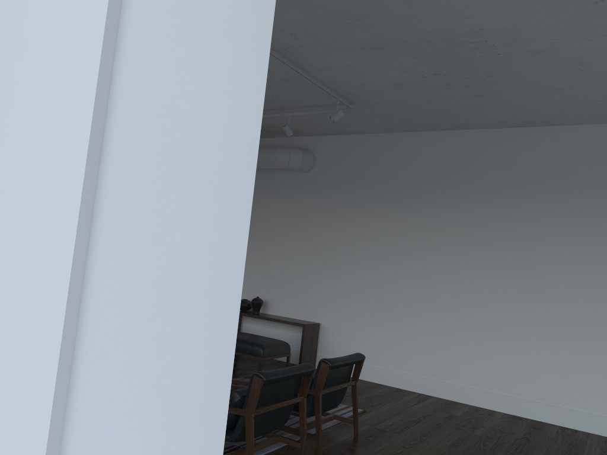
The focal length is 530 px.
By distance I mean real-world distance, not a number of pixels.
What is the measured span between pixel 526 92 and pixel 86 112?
15.1ft

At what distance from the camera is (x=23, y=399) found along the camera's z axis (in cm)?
132

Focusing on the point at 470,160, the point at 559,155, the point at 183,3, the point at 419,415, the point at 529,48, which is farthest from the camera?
the point at 470,160

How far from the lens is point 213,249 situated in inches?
36.3

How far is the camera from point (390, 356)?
6562mm

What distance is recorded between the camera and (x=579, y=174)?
18.6ft

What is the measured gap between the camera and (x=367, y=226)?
22.8 feet

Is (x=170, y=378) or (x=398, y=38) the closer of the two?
(x=170, y=378)

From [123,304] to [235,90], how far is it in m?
0.43

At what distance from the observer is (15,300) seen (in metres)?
1.39

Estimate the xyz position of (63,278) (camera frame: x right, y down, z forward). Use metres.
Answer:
(-0.59, 0.13, 1.29)

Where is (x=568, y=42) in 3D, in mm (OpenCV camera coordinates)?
(1956, -1362, 3877)

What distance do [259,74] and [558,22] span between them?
3365 millimetres

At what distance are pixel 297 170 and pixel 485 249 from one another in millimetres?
2872

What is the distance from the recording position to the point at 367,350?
22.1 ft

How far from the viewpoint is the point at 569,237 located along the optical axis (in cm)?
566

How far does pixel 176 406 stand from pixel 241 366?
19.9 feet

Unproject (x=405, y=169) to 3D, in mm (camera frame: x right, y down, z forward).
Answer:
(1305, -750, 6748)

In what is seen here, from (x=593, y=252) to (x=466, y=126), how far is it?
1979mm

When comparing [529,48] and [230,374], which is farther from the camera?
[529,48]

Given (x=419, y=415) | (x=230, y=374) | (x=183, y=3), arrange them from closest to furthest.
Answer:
(x=183, y=3), (x=230, y=374), (x=419, y=415)

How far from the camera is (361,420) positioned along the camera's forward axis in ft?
16.1

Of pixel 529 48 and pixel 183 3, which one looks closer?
pixel 183 3
